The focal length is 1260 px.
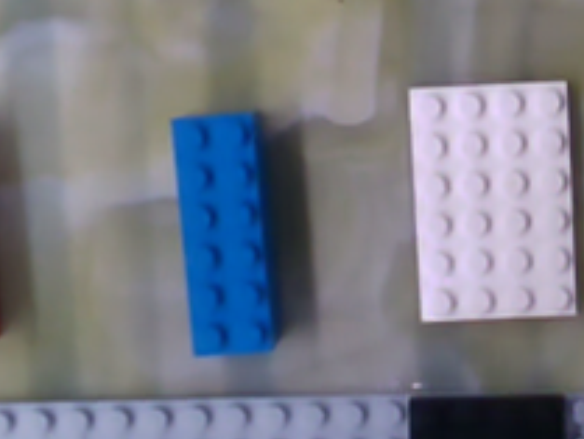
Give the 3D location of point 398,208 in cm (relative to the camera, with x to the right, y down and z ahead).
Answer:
(2.2, -0.2, 26.0)

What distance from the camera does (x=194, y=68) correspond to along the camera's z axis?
262 mm

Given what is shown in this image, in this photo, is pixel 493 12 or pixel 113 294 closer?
pixel 493 12

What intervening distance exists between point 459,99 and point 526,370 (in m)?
0.059

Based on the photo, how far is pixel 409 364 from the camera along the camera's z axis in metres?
0.264

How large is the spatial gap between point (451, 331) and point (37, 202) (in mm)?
88

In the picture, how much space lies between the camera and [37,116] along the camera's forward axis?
0.881 ft

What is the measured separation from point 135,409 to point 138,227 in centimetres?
3.8

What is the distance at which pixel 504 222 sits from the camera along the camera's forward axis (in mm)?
254

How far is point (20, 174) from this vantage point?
0.271m

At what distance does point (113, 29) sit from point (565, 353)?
11.4cm

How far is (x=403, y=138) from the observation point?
25.8 cm

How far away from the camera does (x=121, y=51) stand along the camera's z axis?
0.264 metres

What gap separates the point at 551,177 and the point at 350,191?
0.042 meters

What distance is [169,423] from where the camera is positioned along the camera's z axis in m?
0.271

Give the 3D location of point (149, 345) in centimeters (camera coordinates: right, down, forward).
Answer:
(-2.9, 2.6, 27.2)

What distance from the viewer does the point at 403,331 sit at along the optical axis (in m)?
0.263

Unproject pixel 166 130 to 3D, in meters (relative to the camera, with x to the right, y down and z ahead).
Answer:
(-0.025, -0.018, 0.265)

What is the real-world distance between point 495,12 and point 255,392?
9.3 cm
